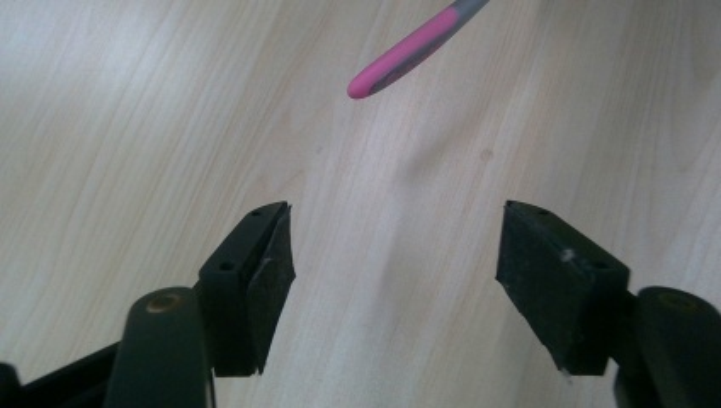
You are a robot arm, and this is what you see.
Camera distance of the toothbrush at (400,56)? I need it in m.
I'd say 0.127 m.
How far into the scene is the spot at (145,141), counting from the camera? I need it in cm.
Close to 22.5 cm.
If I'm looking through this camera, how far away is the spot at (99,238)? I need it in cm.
The camera is 21.8 cm from the spot at (99,238).
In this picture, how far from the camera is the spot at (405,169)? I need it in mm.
Its depth is about 189 mm.
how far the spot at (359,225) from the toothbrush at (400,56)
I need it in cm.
Estimated: 8.8 cm.
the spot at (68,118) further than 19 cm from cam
Yes
